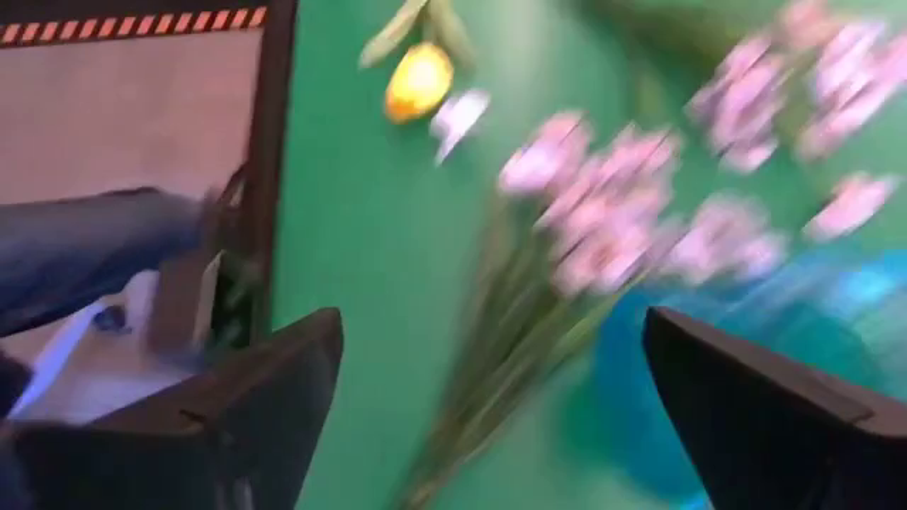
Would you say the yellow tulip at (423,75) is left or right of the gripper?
left
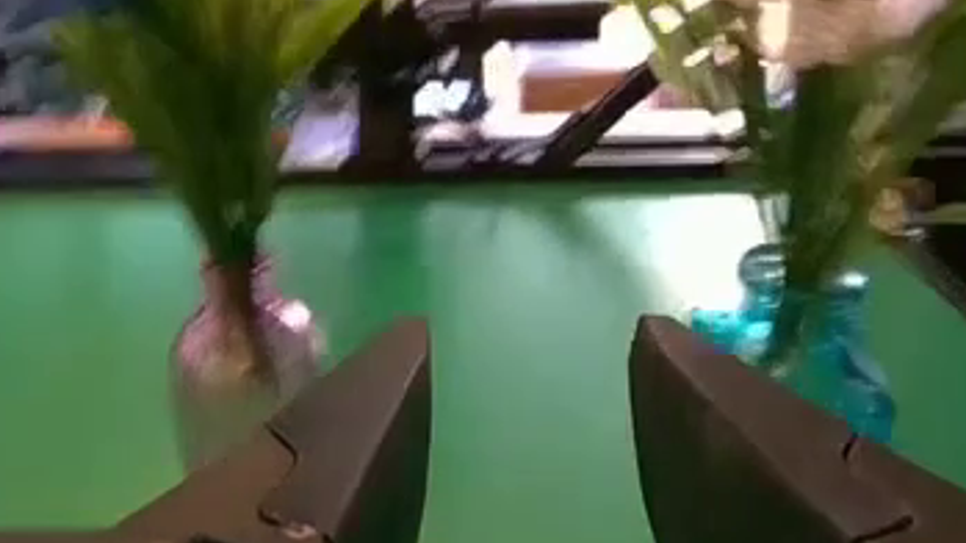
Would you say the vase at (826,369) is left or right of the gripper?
right
